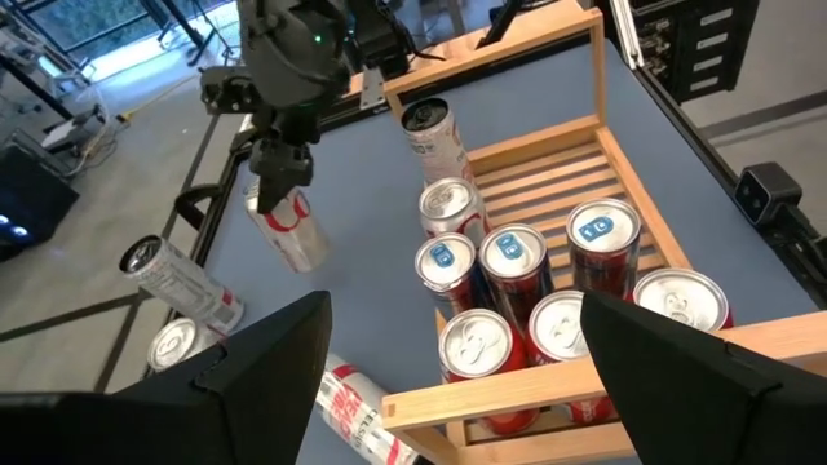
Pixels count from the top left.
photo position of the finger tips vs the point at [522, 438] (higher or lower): higher
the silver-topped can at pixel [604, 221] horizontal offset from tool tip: right by 13.2 cm
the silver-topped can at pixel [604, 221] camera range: 32.0 cm
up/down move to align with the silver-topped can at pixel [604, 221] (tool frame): down by 4.3 cm
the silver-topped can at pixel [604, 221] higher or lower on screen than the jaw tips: higher
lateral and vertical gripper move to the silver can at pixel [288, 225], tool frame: left by 15.9 cm and down by 9.6 cm
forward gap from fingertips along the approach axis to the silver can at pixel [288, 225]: 35.8 cm
